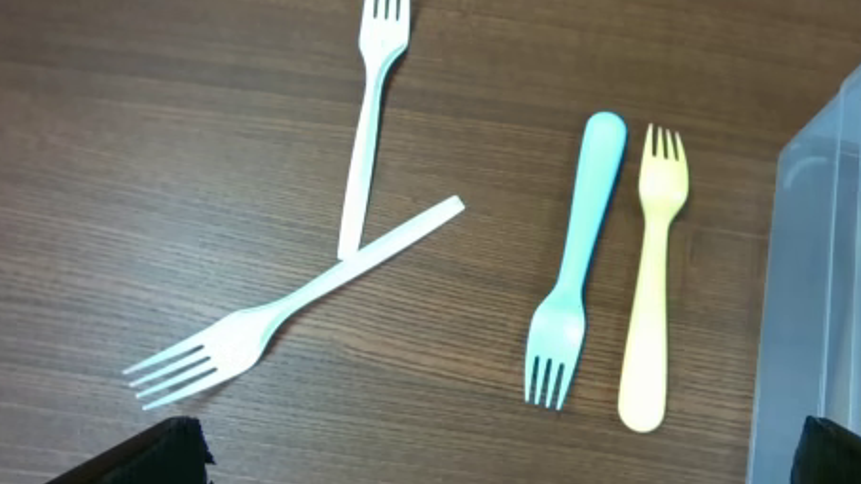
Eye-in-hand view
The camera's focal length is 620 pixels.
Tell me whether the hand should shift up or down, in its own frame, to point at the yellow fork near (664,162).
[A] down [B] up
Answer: A
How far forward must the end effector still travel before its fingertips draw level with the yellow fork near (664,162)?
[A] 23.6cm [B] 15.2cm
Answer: A
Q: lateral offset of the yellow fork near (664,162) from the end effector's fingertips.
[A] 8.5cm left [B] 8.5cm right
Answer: B
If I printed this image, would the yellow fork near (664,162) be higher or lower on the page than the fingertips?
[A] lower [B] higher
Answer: B
